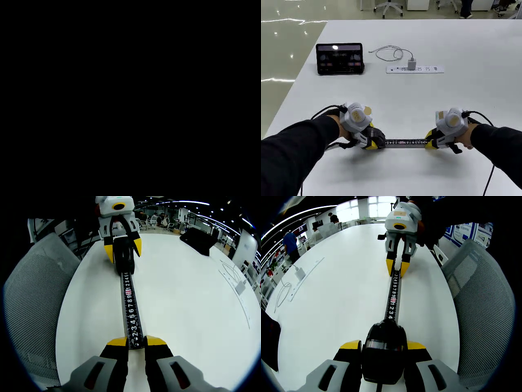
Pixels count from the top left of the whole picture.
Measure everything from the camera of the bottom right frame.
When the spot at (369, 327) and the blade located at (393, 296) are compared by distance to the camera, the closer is the spot at (369, 327).
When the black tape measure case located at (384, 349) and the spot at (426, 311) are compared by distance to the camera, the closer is the black tape measure case located at (384, 349).
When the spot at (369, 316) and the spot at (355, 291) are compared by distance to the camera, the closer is the spot at (369, 316).
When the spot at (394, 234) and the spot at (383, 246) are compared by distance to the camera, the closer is the spot at (394, 234).
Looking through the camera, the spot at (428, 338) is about 14.8 cm away.
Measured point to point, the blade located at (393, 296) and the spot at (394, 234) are 17.0 cm apart.
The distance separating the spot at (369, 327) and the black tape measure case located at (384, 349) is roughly 9.8 cm.
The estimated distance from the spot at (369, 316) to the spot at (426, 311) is 12.6 cm.
